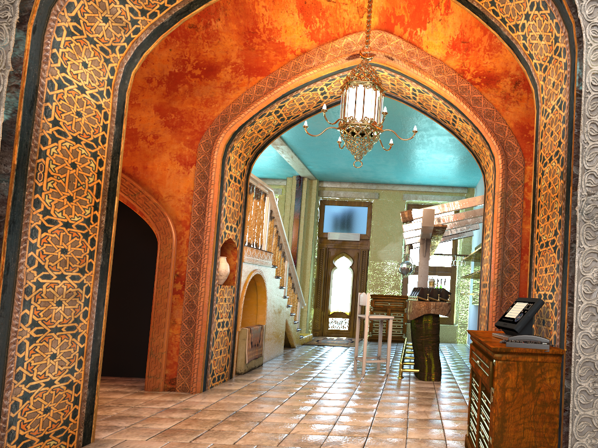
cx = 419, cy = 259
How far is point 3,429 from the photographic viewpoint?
10.6 ft

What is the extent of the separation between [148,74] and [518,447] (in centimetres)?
647

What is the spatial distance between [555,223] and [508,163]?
3058mm

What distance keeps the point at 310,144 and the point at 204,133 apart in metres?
4.32

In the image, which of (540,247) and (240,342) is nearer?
(540,247)

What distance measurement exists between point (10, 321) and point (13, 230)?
0.59 m

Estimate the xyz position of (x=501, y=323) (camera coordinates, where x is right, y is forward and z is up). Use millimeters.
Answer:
(650, 3842, -494)

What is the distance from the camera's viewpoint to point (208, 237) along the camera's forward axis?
6271mm

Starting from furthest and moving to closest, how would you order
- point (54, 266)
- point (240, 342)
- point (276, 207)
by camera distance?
point (276, 207) > point (240, 342) > point (54, 266)

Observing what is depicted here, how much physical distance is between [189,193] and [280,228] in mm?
3259

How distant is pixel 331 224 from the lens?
14.4m

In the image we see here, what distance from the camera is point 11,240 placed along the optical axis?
10.5ft

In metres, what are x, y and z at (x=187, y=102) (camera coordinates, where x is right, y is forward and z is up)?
(-3.04, 6.46, 2.05)

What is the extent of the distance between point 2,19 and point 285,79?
355 cm

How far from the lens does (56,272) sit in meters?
3.61

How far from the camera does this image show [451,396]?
6.65m

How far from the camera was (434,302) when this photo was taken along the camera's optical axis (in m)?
7.57

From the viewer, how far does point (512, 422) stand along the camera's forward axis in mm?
3164

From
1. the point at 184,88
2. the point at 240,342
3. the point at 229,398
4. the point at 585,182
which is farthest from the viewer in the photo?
the point at 240,342

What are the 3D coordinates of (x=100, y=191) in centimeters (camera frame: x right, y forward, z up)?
(-261, 406, 56)

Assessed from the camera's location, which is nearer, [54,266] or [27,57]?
[27,57]

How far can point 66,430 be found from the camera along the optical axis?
3.83m

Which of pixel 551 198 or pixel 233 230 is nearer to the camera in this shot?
pixel 551 198
